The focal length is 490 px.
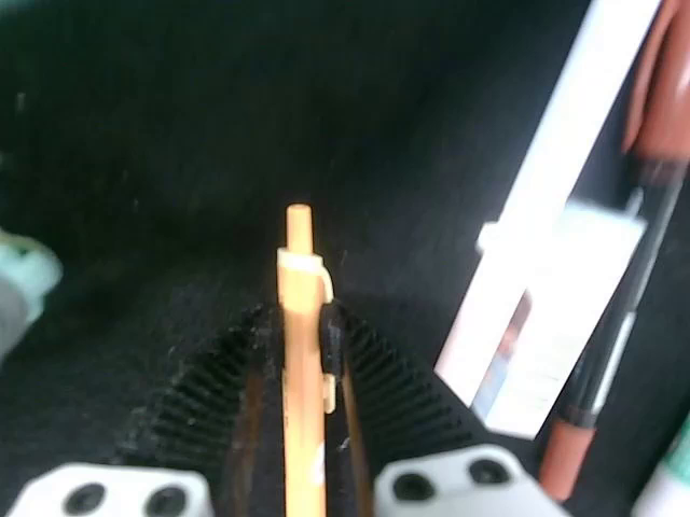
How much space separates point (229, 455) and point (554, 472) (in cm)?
9.9

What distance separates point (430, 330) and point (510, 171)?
0.147 feet

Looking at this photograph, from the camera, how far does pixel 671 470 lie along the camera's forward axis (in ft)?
0.47

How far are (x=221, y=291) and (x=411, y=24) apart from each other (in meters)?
0.08

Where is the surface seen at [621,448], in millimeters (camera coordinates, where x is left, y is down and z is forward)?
(-84, 58, 145)

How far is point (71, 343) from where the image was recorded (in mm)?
125

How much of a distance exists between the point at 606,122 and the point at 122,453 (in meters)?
0.12

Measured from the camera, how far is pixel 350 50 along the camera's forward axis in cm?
10.6

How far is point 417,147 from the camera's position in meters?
0.11

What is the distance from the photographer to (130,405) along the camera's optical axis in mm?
131

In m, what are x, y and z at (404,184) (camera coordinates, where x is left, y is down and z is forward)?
(-0.016, -0.016, 0.116)

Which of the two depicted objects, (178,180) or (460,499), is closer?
(460,499)

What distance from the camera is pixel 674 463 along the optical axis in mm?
142

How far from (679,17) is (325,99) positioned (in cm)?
7.6

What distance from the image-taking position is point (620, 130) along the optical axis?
114 millimetres

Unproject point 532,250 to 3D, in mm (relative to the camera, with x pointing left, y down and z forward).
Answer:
(-43, 0, 109)

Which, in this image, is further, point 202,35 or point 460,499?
point 202,35

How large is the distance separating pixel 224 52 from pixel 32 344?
0.285 feet

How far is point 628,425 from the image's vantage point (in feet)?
0.47

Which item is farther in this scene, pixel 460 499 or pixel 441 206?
pixel 441 206

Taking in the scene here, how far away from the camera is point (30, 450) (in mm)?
135
